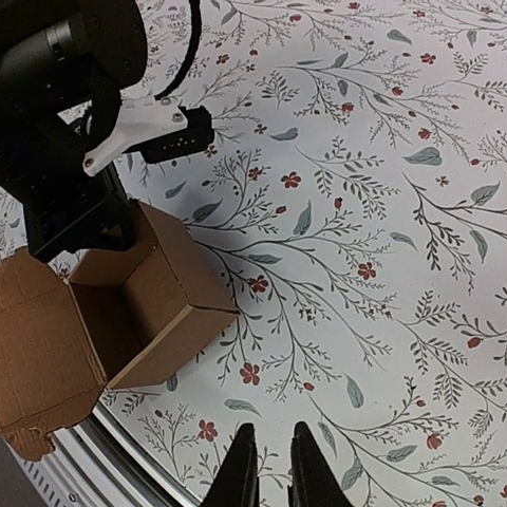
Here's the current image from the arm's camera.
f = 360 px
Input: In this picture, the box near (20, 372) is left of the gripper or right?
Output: The answer is left.
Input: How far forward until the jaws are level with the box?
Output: That'd be 3.6 inches.
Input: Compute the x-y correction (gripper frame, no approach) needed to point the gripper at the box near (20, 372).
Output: The gripper should go 7.0 inches left and 3.1 inches down.
